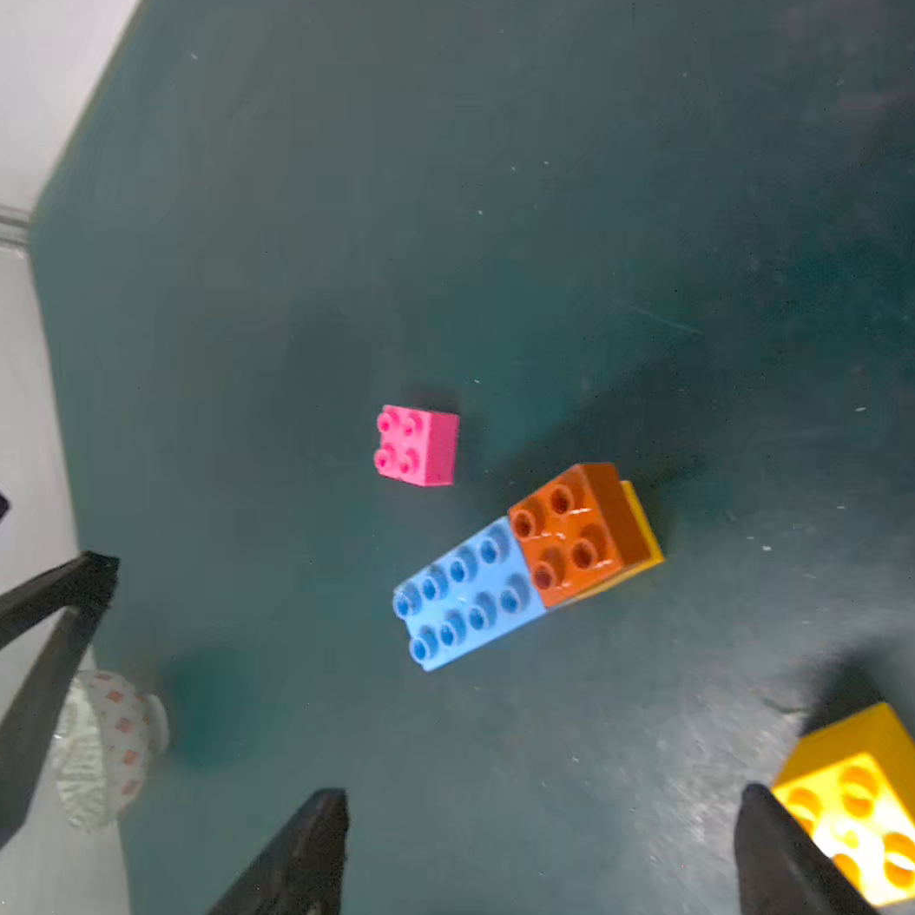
- Using screen coordinates where y increases downward, is the dy needed to move a cursor from the long blue brick at (467, 601) to the yellow lego brick at (860, 789) positive or negative?
- positive
- From the camera's view, the space between the pink brick at (420, 434) and the orange brick at (576, 532) lies on which side of the pink brick at (420, 434), right or left?
- right
- If a vertical crop line were drawn between the pink brick at (420, 434) and the yellow lego brick at (860, 789), which side, right or left, should you keep to retain the yellow lego brick at (860, 789)?
- right
- If the photo is revealed on screen with an upward wipe, which of the yellow lego brick at (860, 789) or the orange brick at (576, 532) shows up first?
- the yellow lego brick
